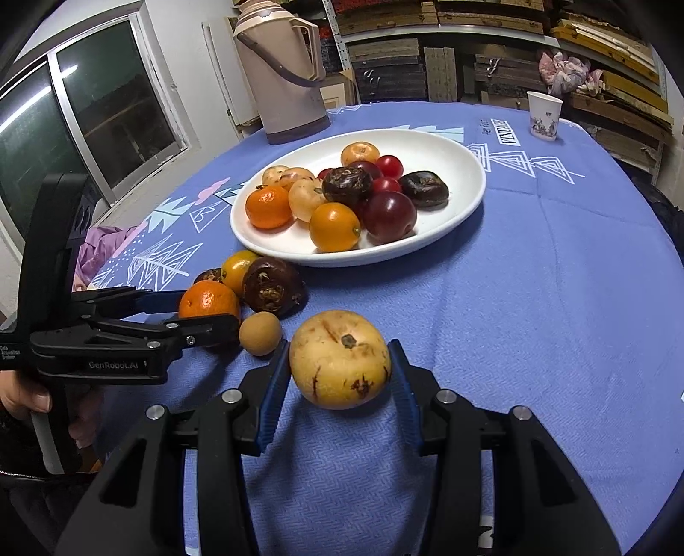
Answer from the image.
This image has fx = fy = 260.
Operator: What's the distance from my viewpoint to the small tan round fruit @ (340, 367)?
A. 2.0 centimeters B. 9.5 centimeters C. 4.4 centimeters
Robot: B
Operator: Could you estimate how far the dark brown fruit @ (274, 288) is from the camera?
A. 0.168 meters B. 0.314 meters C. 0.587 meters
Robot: A
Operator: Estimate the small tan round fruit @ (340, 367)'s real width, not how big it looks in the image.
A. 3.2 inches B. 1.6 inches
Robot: B
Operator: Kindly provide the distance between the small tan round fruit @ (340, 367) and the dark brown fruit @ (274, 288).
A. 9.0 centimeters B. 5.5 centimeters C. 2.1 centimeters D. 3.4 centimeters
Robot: A
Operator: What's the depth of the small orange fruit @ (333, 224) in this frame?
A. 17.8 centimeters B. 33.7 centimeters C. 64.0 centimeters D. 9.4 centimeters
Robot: A
